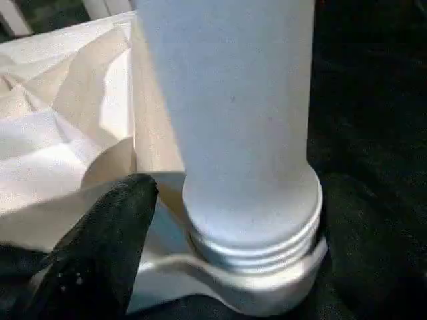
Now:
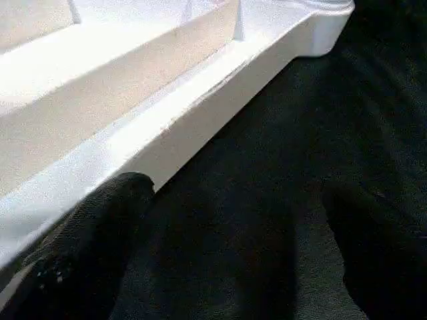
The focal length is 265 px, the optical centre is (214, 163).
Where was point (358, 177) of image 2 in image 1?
out of view
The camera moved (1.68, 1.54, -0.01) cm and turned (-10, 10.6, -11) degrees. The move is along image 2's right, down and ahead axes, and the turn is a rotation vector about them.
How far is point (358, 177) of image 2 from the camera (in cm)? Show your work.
Same point in image 1: out of view, so can't triangulate
Depth by eye ≈ 18.3 cm
